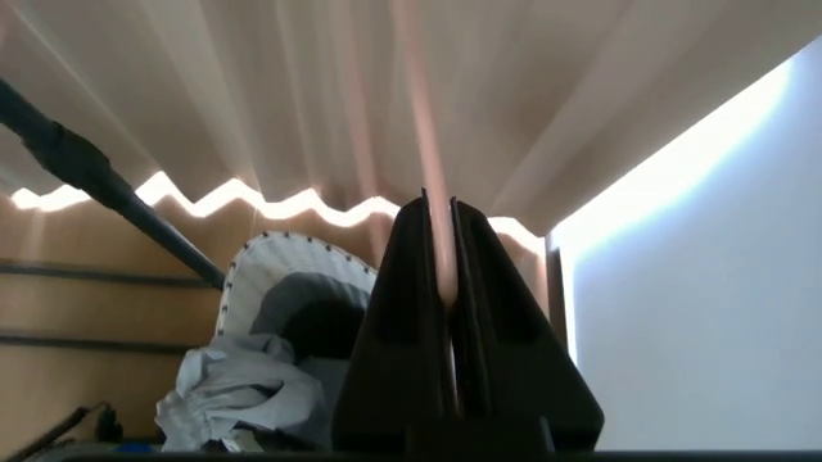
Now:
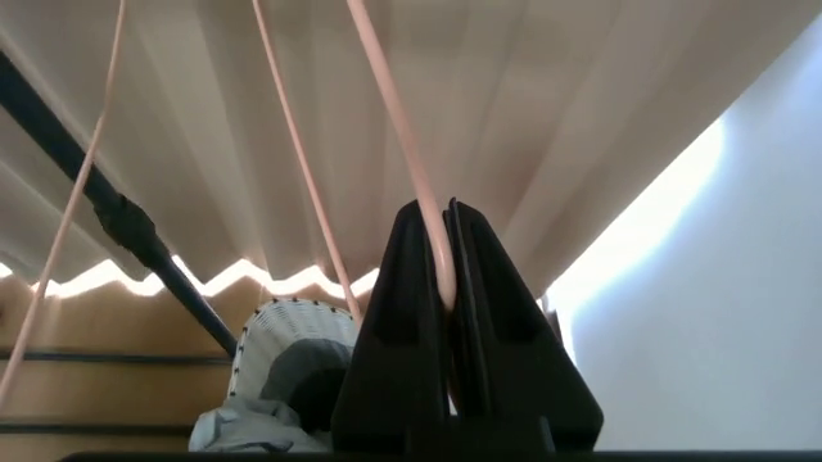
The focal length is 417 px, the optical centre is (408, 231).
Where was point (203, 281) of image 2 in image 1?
[192, 200]
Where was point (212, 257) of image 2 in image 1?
[201, 175]
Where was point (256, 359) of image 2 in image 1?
[246, 294]
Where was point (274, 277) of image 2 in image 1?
[268, 200]
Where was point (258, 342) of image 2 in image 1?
[248, 276]
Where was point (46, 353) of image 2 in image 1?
[33, 267]
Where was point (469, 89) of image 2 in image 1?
[498, 0]
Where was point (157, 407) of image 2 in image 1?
[150, 326]
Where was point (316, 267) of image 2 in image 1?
[313, 191]
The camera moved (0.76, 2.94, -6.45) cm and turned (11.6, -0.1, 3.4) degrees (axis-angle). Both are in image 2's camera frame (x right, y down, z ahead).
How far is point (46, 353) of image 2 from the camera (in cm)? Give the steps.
Match in image 1: (33, 267)
Lens distortion: too large to triangulate
Depth by eye ≈ 92.6 cm
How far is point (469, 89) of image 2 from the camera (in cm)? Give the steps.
Match in image 1: (498, 0)
Lens distortion: small
With the camera's turn undone = (498, 0) rotated by (-11.6, 0.1, -3.4) degrees = (481, 96)
Shift in x = 481 - 469 = 12 px
Pixels from centre = 481 - 408 = 73 px
Depth = (focal length × move right - pixels from centre × move ahead) / shift = (417 × 0.76 - 73 × (-6.45)) / 12 = (316.92 - (-470.85)) / 12 = 787.77 / 12 = 65.6 cm
